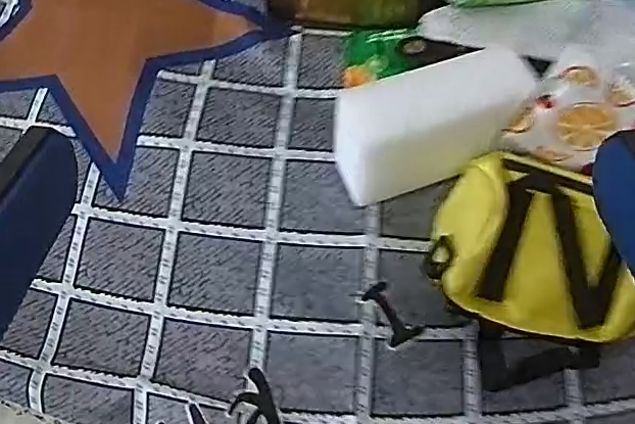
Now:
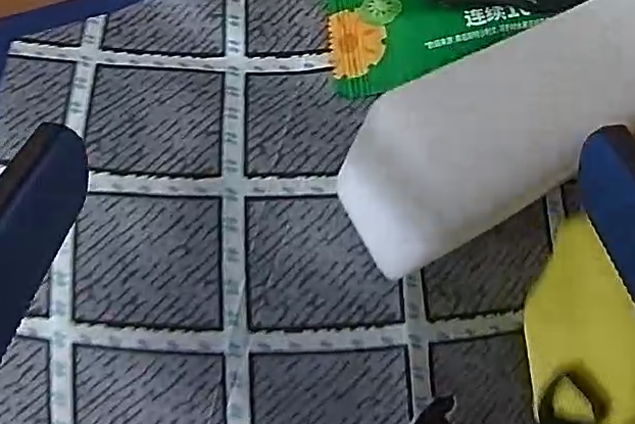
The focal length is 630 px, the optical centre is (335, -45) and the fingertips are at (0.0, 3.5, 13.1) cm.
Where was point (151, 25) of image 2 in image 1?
[242, 67]
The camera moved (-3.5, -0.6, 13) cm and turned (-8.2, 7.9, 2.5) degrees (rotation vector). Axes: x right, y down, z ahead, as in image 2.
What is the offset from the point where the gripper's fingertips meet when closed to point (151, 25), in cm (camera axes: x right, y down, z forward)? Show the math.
Match in image 1: (242, 67)
Lens distortion: small
Without the rotation = (242, 67) rotated by (8.2, -7.9, -2.5) degrees = (156, -17)
Parallax in y = -17 − 25 = -42 px
Pixels from centre = -17 − (-45) = 28 px
Depth = (focal length × move down − pixels from centre × move ahead) / parallax = (630 × (-0.6) − 28 × 13) / (-42) = (-378 − 364) / (-42) = -742 / (-42) = 17.7 cm
Right of the camera ≈ -5.4 cm
Down from the camera ≈ 2.0 cm
Offset = (right, down, depth) − fingertips = (-5.4, 2.0, 17.7) − (0.0, 3.5, 13.1) = (-5.4, -1.5, 4.6) cm
Would closing now pinch that exact spot? no
